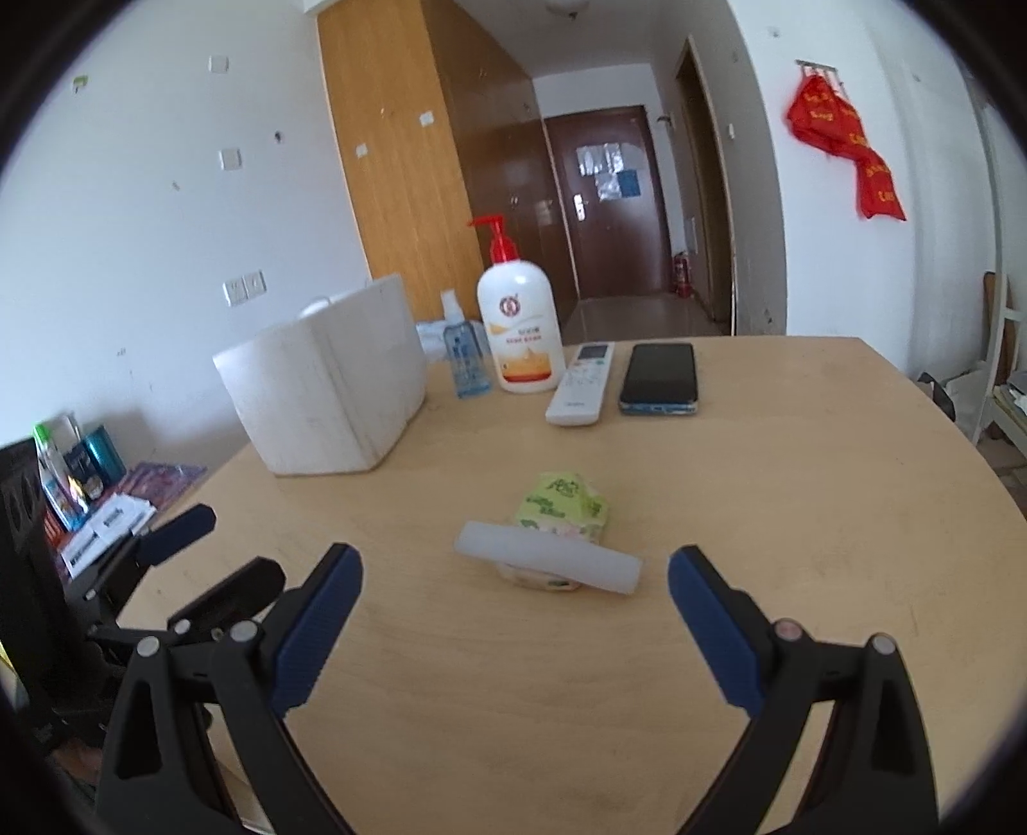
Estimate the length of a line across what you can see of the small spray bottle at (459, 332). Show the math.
True size: about 12.9 cm
Opposite edges: (449, 289), (475, 395)
Apparent size = sqrt((475 - 449)^2 + (395 - 289)^2) = 109 px
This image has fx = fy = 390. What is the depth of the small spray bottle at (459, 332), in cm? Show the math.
Depth = focal length * true size / apparent size = 390 * 12.9 / 109 = 46.2 cm
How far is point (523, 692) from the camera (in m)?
0.160
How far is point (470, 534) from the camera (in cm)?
22.7
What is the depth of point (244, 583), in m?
0.112
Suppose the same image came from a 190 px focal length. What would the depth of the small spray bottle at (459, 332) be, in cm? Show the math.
Depth = focal length * true size / apparent size = 190 * 12.9 / 109 = 22.5 cm
